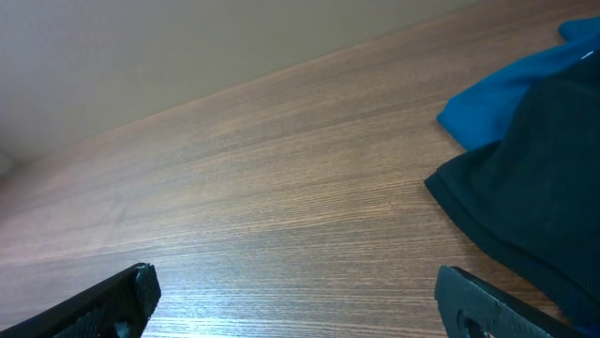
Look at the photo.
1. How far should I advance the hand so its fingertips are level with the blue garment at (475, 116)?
Around 7.7 in forward.
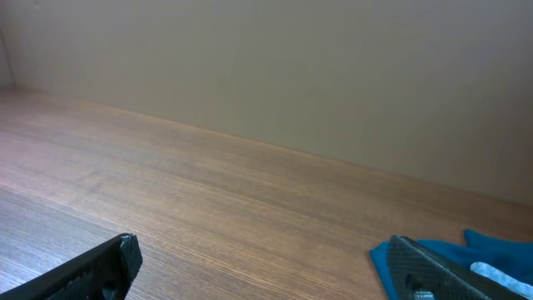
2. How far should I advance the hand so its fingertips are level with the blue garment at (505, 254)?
Around 8.1 in forward.
